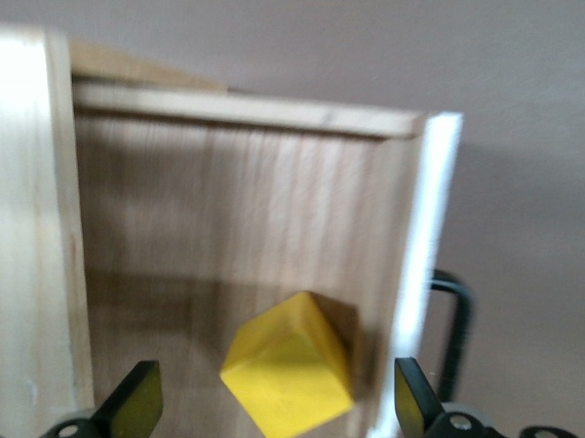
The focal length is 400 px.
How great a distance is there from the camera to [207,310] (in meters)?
0.216

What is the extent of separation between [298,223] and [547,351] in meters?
0.283

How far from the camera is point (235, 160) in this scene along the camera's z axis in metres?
0.197

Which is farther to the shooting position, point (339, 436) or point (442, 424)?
point (339, 436)

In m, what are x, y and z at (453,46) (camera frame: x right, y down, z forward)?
(0.125, -0.134, 0.304)

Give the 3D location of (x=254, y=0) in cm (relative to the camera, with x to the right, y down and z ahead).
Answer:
(-3.1, -17.8, 32.4)

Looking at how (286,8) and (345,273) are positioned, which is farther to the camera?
(286,8)

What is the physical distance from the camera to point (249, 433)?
23.3 centimetres

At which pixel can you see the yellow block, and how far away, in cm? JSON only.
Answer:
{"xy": [289, 368], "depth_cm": 17.0}

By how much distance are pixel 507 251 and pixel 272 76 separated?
0.810 feet

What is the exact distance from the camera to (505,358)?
13.64 inches

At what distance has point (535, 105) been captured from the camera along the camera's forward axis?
0.302 meters

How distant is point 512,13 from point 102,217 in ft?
1.040

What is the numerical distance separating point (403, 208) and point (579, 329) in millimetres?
278

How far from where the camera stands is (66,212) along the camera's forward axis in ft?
0.504

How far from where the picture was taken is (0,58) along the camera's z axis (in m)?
0.141

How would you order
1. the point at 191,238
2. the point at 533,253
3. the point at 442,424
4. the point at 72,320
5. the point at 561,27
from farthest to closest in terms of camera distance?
the point at 533,253 > the point at 561,27 > the point at 191,238 > the point at 72,320 > the point at 442,424

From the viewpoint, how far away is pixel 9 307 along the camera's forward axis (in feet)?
0.535

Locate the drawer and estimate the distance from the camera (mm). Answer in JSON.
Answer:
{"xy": [230, 220], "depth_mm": 205}
